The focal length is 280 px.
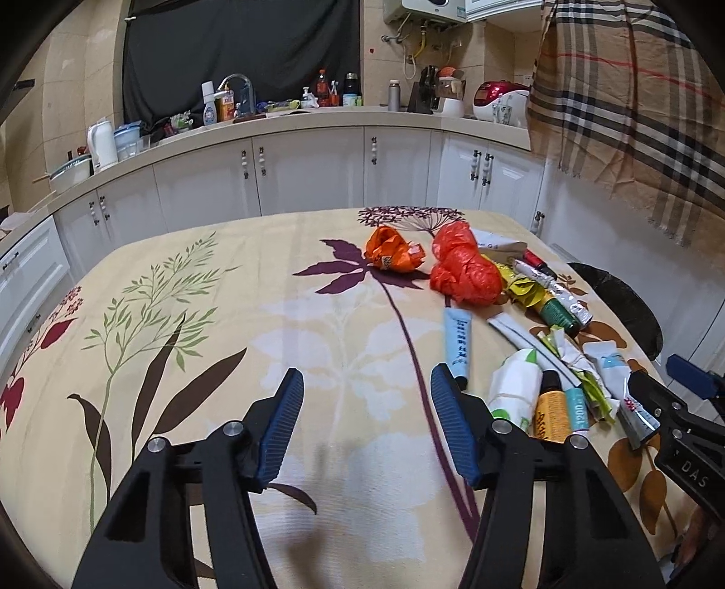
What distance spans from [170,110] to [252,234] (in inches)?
61.06

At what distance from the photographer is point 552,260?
1.003ft

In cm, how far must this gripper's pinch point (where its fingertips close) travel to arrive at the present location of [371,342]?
7.4

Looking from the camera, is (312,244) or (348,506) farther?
(312,244)

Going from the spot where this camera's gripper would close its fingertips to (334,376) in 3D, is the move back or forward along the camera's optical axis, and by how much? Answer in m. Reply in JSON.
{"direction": "forward", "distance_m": 0.049}

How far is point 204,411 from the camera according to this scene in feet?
0.49

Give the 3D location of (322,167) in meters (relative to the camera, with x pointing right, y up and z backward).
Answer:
(-0.175, 0.544, -1.009)

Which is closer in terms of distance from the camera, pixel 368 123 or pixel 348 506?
pixel 348 506

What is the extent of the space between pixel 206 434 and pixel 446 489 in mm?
142

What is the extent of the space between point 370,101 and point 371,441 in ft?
5.63

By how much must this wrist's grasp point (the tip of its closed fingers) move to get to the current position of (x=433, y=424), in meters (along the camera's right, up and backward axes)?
(0.040, -0.037, -0.020)

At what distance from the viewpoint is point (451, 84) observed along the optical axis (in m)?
1.01

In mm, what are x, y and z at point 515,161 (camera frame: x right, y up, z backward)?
(463, 442, -689)

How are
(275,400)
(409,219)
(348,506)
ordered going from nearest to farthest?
(275,400), (348,506), (409,219)

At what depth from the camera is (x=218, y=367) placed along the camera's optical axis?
7.02 inches

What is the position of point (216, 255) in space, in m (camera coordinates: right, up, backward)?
(-0.193, 0.062, -0.317)

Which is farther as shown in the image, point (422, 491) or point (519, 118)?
point (519, 118)

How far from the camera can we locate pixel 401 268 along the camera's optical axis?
0.26m

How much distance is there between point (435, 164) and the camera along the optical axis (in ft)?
3.63

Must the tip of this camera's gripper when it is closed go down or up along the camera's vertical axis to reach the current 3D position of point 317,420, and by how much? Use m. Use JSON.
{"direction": "down", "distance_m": 0.034}

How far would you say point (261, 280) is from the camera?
26.9cm

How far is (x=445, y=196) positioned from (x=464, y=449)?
123.7cm

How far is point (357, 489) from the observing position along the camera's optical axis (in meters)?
0.12

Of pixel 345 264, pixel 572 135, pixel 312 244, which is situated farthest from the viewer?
pixel 572 135

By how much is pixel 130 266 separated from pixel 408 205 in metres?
1.13

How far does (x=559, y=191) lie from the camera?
22.11 inches

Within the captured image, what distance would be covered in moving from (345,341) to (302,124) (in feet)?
3.22
